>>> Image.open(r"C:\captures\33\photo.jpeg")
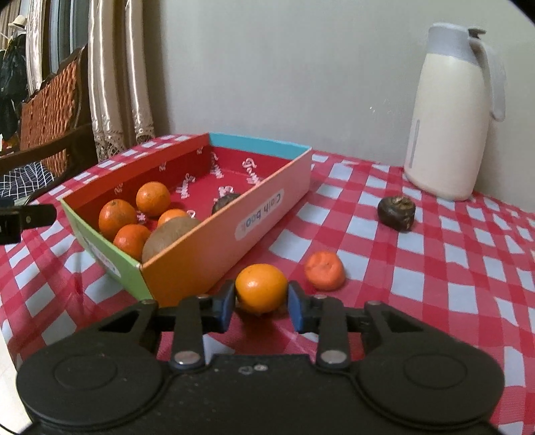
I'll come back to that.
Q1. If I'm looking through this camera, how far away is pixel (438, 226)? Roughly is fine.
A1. Approximately 9 inches.

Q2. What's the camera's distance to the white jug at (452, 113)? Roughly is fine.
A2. Close to 9 inches.

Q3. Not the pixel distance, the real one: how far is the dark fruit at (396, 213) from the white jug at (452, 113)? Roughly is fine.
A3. I'd say 7 inches.

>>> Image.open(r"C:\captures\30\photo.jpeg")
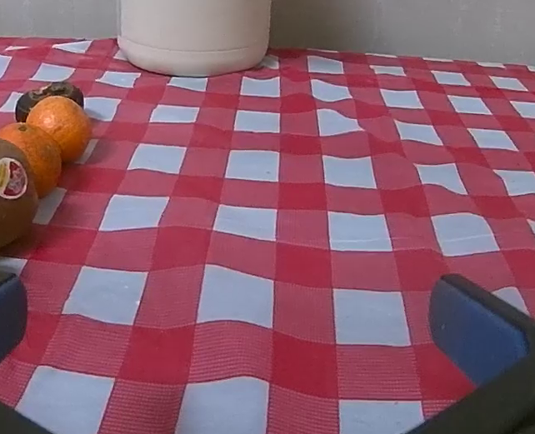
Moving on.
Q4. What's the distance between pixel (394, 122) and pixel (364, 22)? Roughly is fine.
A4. That's roughly 8 inches.

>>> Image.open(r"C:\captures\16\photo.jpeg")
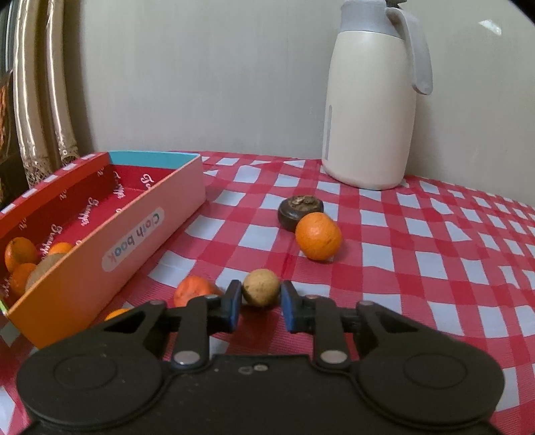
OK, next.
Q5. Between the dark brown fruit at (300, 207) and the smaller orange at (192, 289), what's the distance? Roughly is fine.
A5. 5 inches

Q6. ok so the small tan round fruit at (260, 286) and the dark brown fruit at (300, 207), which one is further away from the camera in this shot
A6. The dark brown fruit sits farther back.

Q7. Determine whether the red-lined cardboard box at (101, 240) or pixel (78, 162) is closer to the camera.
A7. The nearer one is the red-lined cardboard box at (101, 240).

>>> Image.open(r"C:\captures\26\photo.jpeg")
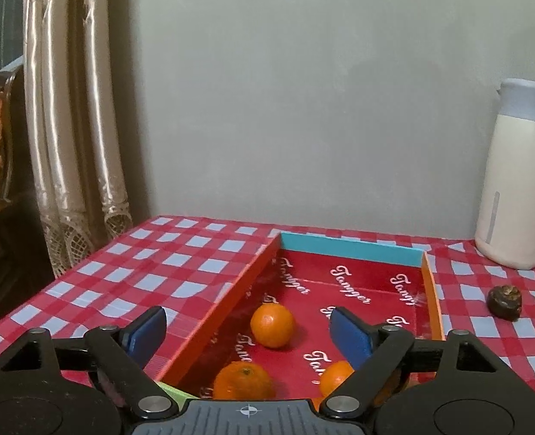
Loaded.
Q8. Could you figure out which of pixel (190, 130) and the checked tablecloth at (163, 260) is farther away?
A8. Pixel (190, 130) is the more distant one.

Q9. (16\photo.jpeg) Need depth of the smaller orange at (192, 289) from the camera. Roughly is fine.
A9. About 6 inches.

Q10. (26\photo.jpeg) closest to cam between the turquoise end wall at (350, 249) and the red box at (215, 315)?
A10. I'd say the red box.

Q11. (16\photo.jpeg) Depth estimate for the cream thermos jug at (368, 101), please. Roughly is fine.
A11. 10 inches or so.

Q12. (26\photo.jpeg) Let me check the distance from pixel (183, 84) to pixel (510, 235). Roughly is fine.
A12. Just about 24 inches.

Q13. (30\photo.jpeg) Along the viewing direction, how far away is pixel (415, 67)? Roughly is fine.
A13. The camera is 21 inches from pixel (415, 67).

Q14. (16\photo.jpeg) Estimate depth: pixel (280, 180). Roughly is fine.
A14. Close to 13 inches.

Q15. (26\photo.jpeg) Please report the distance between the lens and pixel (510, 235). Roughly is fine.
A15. Depth: 14 inches.

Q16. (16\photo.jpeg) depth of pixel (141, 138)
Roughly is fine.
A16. Maybe 21 inches.

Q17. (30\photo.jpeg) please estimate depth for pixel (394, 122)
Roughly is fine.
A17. Roughly 17 inches.

